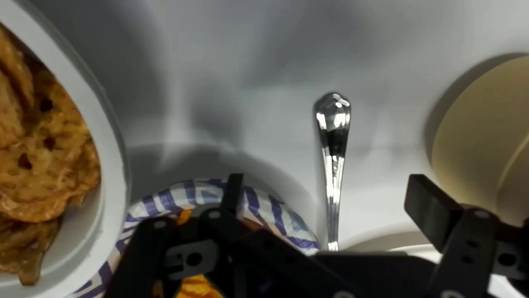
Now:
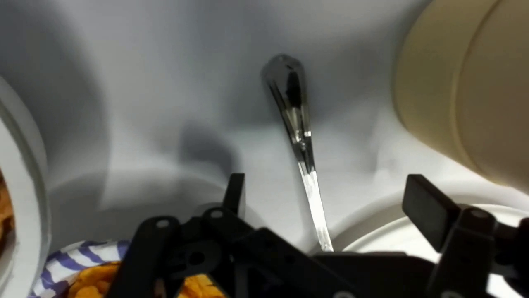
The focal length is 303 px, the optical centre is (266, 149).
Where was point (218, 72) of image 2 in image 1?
[273, 96]
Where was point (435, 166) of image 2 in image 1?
hidden
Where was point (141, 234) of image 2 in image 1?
on the gripper
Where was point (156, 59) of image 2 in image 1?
[222, 76]
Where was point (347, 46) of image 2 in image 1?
[391, 94]
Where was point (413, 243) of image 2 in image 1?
hidden
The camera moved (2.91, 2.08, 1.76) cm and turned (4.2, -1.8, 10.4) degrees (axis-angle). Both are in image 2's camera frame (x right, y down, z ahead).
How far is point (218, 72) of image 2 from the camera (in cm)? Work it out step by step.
Same point in image 1: (273, 96)
Lens distortion: small
With the camera's turn undone = (273, 96) rotated by (-4.2, 1.8, -10.4) degrees = (275, 117)
Shift in x = 275 − 218 = 57 px
Pixels from centre = 275 − 266 = 9 px
Depth = (focal length × move right − pixels from centre × move ahead) ÷ shift = (303 × 2.91 − 9 × 1.76) ÷ 57 = (881.73 − 15.84) ÷ 57 = 865.89 ÷ 57 = 15.2 cm
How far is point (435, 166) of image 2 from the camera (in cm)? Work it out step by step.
Same point in image 1: hidden, so can't triangulate
Depth ≈ 18.9 cm
